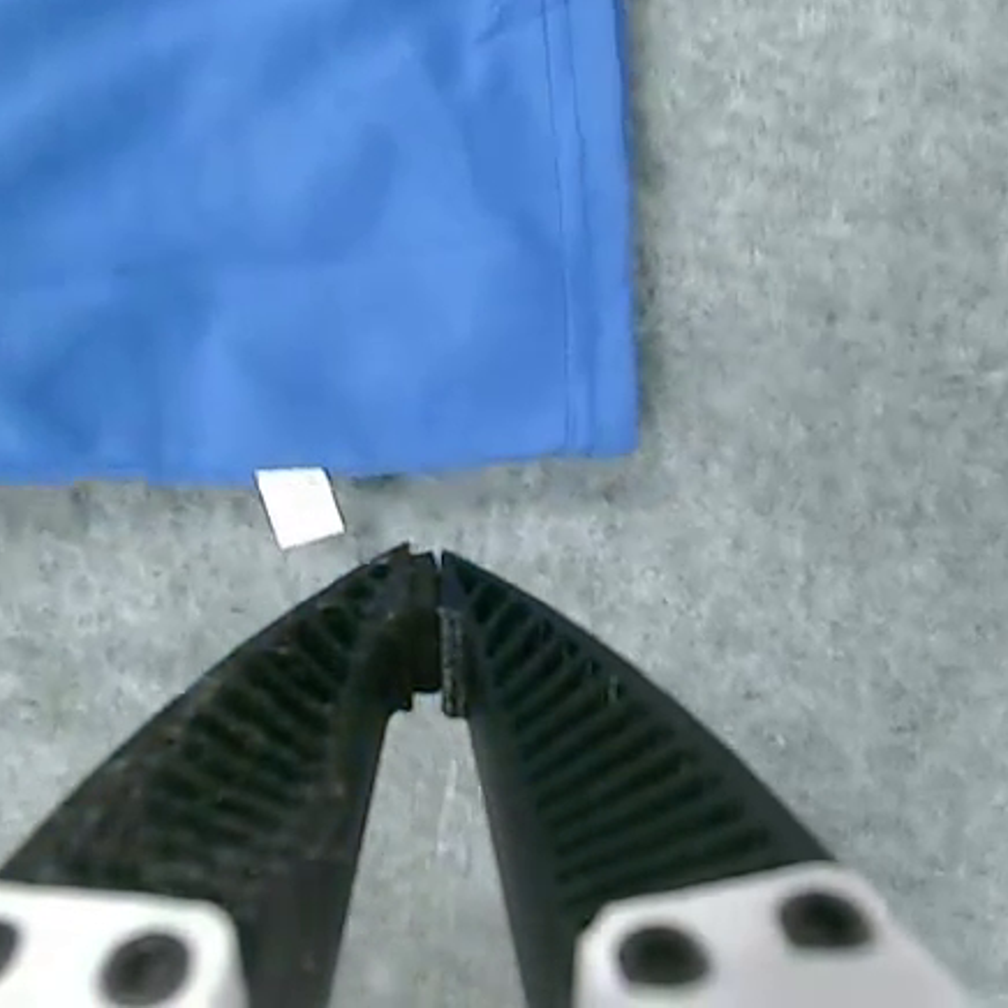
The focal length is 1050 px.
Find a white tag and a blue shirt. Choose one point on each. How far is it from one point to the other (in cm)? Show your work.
White tag: pixel (301, 505), depth ≈ 25.3 cm
Blue shirt: pixel (220, 174), depth ≈ 23.6 cm
Difference across the image ≈ 7.7 cm
Depth difference = 25.3 - 23.6 = 1.7 cm
Total distance = √(difference across the image² + depth difference²) = √(7.7² + 1.7²) = 7.9 cm
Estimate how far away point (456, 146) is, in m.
0.24
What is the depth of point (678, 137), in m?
0.27
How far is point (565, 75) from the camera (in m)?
0.24
